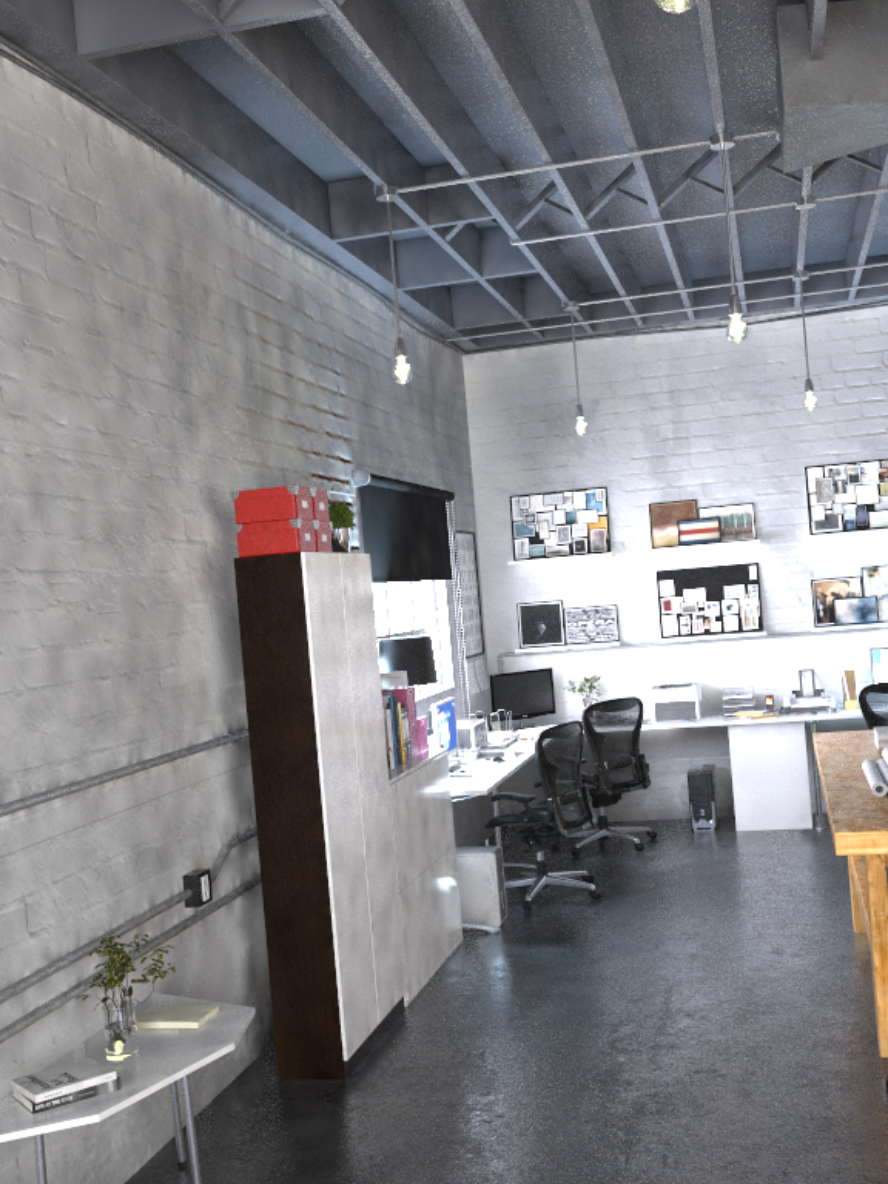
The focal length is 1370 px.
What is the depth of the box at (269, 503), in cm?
538.7
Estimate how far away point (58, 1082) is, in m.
3.82
